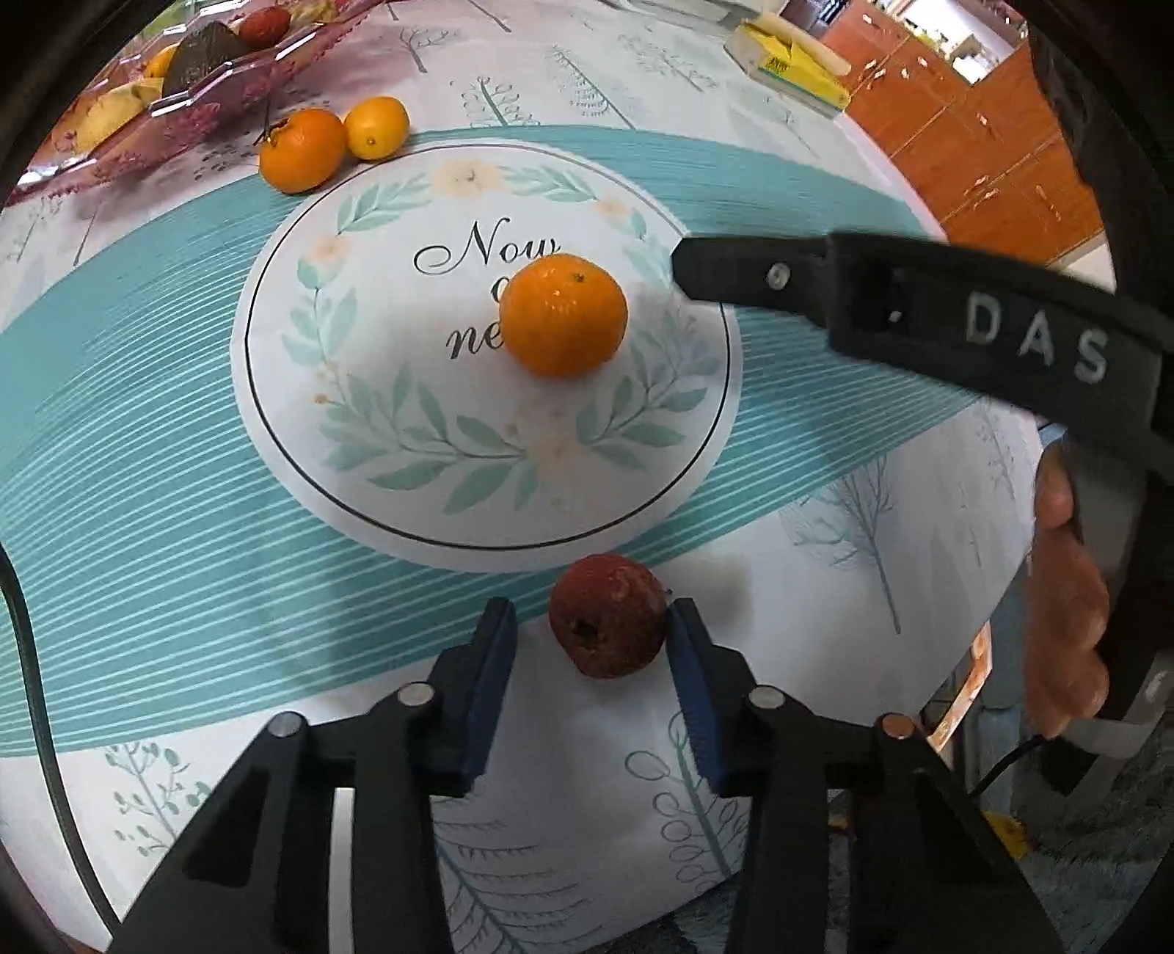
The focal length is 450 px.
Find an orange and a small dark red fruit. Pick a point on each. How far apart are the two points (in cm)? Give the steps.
Orange: at (563, 315), depth ~ 12.2 cm
Small dark red fruit: at (608, 616), depth ~ 10.9 cm
Difference across the image ~ 8.2 cm
Depth difference = 12.2 - 10.9 = 1.3 cm
Distance = sqrt(difference across the image**2 + depth difference**2) = sqrt(8.2**2 + 1.3**2) = 8.3 cm
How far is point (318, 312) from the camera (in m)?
0.130
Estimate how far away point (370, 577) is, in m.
0.119
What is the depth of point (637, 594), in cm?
11.2
